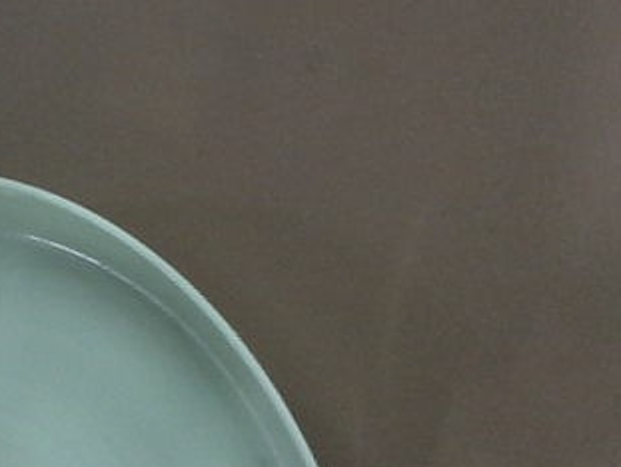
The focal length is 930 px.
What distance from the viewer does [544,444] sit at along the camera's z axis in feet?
0.623

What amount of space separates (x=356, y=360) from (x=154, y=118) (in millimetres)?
72

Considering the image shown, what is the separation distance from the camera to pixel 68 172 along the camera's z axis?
217 mm

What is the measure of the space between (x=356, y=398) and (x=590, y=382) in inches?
1.84

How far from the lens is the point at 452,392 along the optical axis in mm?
194

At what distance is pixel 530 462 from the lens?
7.48 inches

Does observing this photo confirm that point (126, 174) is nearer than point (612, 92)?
No

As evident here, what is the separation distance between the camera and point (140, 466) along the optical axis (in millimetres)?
201

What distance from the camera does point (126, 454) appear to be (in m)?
0.202

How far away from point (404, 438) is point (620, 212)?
6.3cm

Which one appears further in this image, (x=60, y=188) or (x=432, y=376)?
(x=60, y=188)

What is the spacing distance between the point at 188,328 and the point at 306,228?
0.033 m

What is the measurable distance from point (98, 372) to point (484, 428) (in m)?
0.082

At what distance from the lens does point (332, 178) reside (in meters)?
0.203

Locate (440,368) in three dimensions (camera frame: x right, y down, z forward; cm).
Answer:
(2.7, 2.7, 19.5)

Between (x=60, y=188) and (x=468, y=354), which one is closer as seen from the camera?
(x=468, y=354)

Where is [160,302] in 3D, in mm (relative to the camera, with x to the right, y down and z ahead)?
(-32, 15, 202)

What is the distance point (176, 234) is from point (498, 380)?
0.076 metres

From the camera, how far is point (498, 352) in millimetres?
193

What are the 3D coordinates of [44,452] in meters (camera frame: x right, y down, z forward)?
(-0.058, 0.048, 0.206)

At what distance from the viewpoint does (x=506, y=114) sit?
0.197 meters
